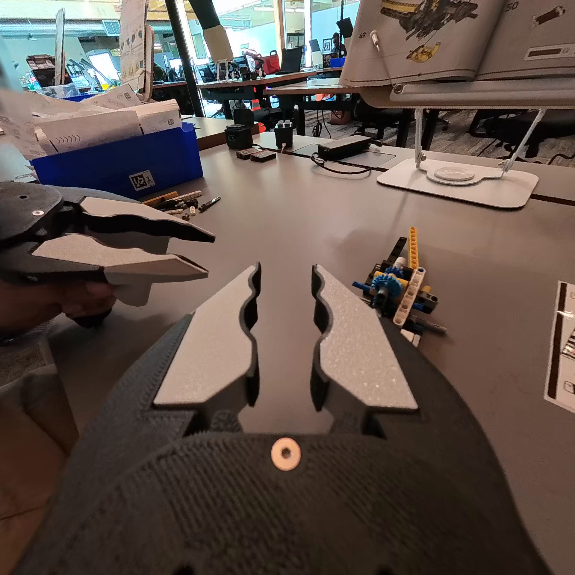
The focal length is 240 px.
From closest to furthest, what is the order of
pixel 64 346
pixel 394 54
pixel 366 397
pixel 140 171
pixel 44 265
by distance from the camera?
pixel 366 397 → pixel 44 265 → pixel 64 346 → pixel 394 54 → pixel 140 171

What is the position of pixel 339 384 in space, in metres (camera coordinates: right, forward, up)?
(0.015, 0.068, -0.027)

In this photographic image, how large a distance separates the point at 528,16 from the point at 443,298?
1.030ft

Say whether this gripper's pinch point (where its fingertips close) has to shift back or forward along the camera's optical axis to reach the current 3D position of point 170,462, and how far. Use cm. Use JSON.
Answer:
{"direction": "back", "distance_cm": 10.4}

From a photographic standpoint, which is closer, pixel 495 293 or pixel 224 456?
pixel 224 456

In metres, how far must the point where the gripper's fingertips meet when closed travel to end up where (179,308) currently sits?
0.159

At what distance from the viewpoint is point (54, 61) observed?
1.848 meters

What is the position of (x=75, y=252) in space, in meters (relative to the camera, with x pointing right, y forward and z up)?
(-0.136, 0.155, 0.022)

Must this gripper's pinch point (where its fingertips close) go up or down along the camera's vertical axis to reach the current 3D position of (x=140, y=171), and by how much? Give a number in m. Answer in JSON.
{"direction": "up", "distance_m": 0.213}

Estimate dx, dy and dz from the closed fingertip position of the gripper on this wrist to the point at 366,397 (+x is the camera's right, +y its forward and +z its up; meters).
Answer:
(0.021, -0.088, -0.044)

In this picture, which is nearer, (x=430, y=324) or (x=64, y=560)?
(x=64, y=560)

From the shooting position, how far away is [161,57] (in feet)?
14.430

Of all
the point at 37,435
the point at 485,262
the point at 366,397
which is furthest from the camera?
the point at 485,262

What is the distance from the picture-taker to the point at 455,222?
333 millimetres

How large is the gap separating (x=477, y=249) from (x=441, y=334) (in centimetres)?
14.9

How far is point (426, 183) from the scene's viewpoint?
42.8 cm

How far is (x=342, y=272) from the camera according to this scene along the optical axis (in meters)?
0.277

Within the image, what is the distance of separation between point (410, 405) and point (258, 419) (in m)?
0.134

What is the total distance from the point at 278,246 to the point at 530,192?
0.399 metres

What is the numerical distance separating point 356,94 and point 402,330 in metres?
1.977

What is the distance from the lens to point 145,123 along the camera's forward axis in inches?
17.36

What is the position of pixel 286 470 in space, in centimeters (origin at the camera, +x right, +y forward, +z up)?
(0.0, 4.9, -3.7)

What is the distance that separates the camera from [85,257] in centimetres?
15.5

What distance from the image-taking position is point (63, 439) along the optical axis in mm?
204

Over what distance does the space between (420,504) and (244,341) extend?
0.190 feet

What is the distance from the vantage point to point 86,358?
0.219 m

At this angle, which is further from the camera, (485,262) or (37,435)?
(485,262)
